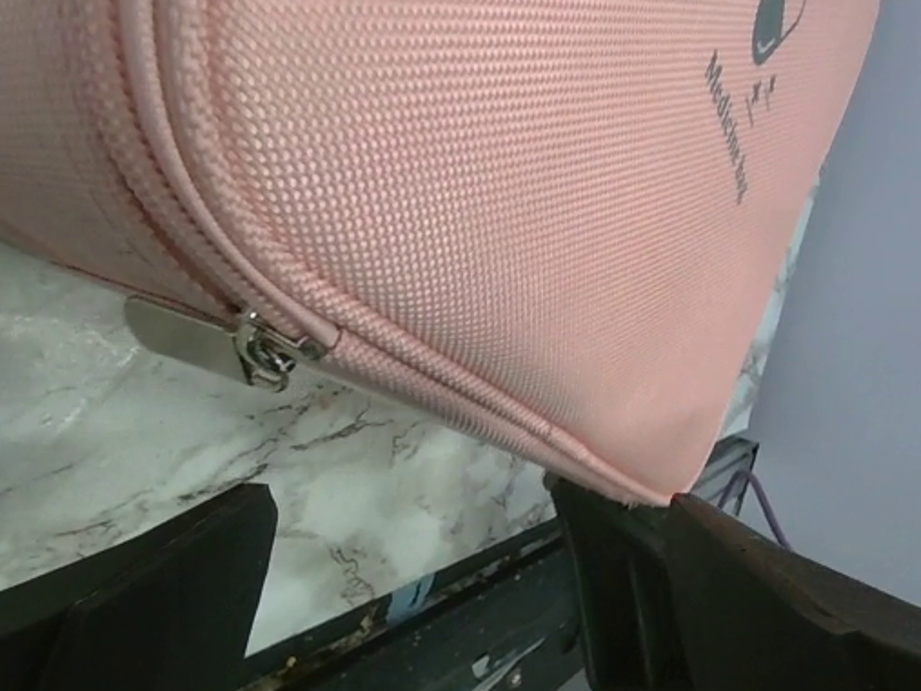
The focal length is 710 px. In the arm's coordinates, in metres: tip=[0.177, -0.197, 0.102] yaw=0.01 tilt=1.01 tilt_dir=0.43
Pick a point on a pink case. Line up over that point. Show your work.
Pink case: pixel (505, 199)
Spot straight below the gripper: (197, 397)
Error right in the image: about 0.005 m
Error up in the image: about 0.064 m
Image right, in the arm's axes = (cos(yaw), sin(yaw)) = (cos(0.01), sin(0.01)) = (1.000, 0.010)
Image up, in the arm's axes = (-sin(yaw), cos(yaw)) = (-0.010, 1.000)
Move = error right * image right + error up * image up = 0.005 * (1.000, 0.010) + 0.064 * (-0.010, 1.000) = (0.004, 0.064) m
New position = tip + move = (0.177, -0.197) + (0.004, 0.064) = (0.181, -0.133) m
Distance to move = sqrt(0.004^2 + 0.064^2) = 0.064 m
Lined up before the move (within 0.02 m)? 0.064 >= 0.02, so no
